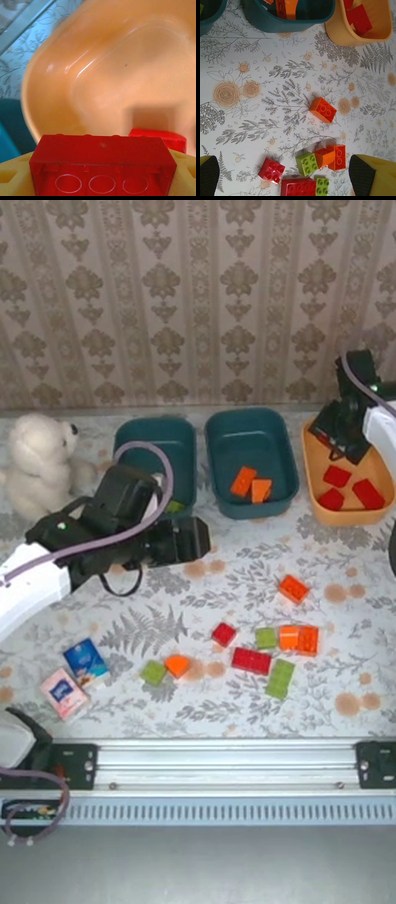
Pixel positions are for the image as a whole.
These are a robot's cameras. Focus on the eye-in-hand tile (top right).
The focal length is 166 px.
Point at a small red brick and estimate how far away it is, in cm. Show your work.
Location: (271, 170)
Edges: (262, 166), (281, 175)
Apparent size = √((281 − 262)² + (175 − 166)²) = 21 px
Actual size ≈ 3.6 cm
Depth = focal length × actual size ÷ apparent size = 166 × 3.6 ÷ 21 = 28.5 cm
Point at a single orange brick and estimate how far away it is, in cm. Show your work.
Location: (323, 109)
Edges: (312, 101), (333, 117)
Apparent size = √((333 − 312)² + (117 − 101)²) = 26 px
Actual size ≈ 5.3 cm
Depth = focal length × actual size ÷ apparent size = 166 × 5.3 ÷ 26 = 33.8 cm
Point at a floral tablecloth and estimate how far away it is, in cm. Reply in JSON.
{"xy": [228, 64], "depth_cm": 26.6}
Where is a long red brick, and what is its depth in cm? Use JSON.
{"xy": [298, 189], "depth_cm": 28.3}
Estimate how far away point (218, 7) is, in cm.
20.8
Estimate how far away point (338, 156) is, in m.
0.330
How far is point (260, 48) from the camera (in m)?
0.294
